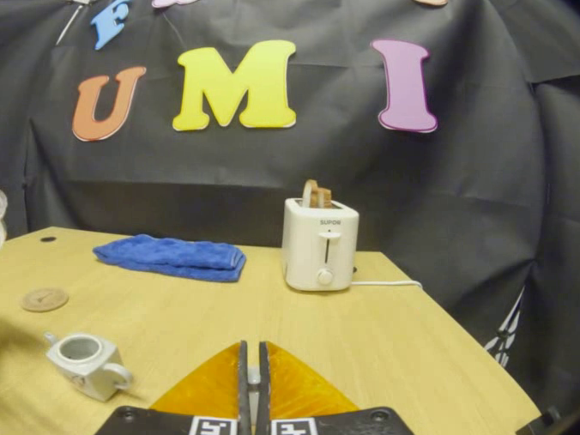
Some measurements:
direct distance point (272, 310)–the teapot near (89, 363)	12 in
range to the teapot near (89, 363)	6 in
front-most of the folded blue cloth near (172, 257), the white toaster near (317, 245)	The white toaster
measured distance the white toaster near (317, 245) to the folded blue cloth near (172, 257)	12 in
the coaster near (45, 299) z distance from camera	12 in
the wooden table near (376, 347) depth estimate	12 in
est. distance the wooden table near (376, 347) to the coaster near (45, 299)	21 in
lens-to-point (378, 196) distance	27 in
